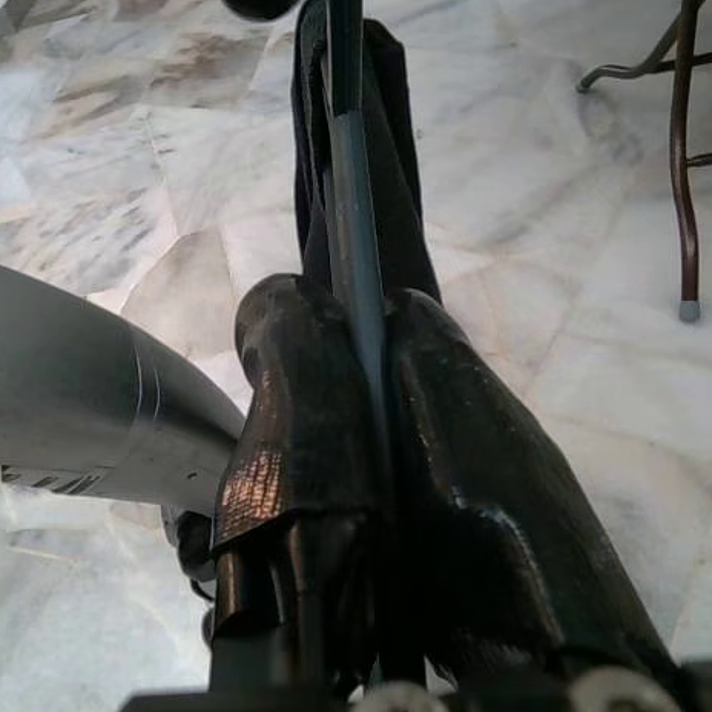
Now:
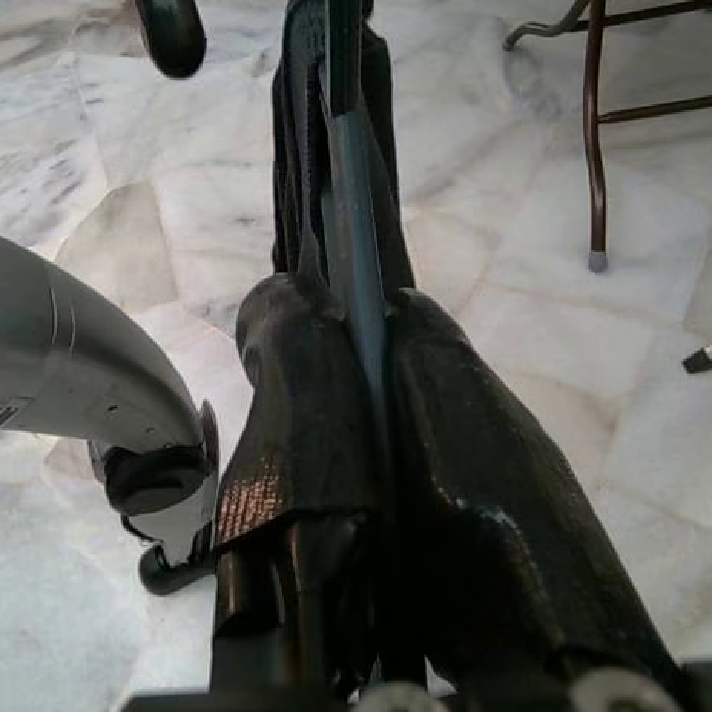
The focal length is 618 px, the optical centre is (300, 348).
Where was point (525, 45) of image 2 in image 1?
[601, 88]
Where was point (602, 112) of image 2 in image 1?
[691, 155]
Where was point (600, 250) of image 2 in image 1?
[692, 300]
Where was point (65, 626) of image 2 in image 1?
[125, 683]
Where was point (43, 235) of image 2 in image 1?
[114, 281]
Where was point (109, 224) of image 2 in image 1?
[178, 270]
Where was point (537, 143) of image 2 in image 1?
[619, 187]
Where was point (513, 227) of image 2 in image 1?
[594, 275]
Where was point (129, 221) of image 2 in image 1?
[198, 268]
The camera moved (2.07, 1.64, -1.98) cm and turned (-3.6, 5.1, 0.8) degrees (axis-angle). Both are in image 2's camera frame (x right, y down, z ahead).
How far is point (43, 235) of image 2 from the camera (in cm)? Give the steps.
Match in image 1: (114, 281)
Lens distortion: small
With the camera's turn undone = (114, 281) rotated by (3.6, -5.1, -0.8) degrees = (49, 242)
Shift in y = 242 - 235 = 7 px, too small to triangulate
Estimated depth ~ 110.2 cm
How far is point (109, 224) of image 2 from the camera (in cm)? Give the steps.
Match in image 1: (178, 270)
Lens distortion: small
With the camera's turn undone = (178, 270) rotated by (3.6, -5.1, -0.8) degrees = (117, 230)
Shift in x = 117 - 109 = 8 px, too small to triangulate
Estimated depth ~ 108.6 cm
